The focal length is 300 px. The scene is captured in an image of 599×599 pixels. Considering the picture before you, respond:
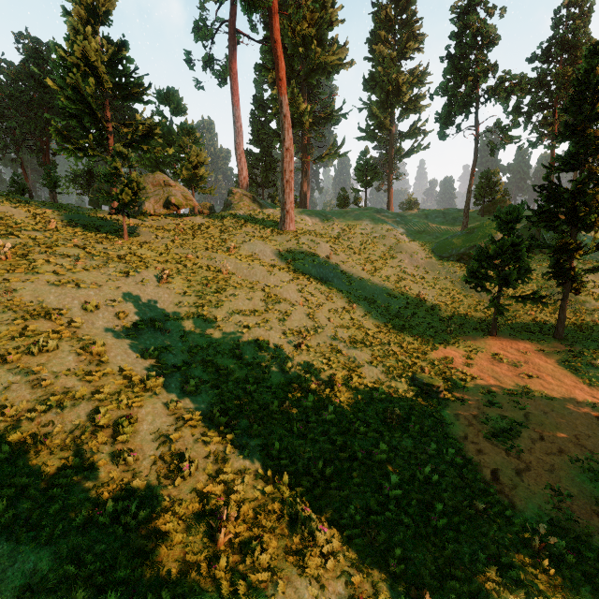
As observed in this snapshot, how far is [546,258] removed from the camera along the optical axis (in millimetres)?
28594

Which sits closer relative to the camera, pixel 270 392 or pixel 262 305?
pixel 270 392

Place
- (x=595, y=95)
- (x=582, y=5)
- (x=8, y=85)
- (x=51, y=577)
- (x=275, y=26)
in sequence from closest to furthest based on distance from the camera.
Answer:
(x=51, y=577), (x=595, y=95), (x=275, y=26), (x=582, y=5), (x=8, y=85)

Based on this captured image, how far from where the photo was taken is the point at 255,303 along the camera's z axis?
17125 mm

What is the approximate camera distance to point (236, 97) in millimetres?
42281

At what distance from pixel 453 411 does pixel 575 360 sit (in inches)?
364

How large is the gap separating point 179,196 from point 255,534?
29.5 m

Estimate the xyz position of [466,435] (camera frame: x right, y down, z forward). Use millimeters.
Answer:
(6938, 5655, 12438)

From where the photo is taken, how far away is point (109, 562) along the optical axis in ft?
17.9

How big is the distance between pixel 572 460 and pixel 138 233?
27.9 meters

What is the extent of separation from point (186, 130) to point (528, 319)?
40985 mm

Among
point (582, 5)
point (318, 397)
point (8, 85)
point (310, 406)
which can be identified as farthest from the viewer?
point (8, 85)

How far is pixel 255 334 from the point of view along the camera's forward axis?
14859mm

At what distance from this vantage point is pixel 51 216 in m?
21.8

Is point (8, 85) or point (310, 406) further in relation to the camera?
point (8, 85)

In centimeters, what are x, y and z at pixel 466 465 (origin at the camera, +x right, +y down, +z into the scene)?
(599, 596, 1074)

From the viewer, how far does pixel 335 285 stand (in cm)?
2402

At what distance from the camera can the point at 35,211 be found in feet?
71.5

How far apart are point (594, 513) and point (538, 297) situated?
41.8 feet

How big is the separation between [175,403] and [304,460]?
4399 mm

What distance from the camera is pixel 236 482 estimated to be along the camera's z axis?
7945mm

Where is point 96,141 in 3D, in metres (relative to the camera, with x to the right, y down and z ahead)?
(-17.47, -13.60, 25.83)

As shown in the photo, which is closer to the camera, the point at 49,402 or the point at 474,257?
the point at 49,402
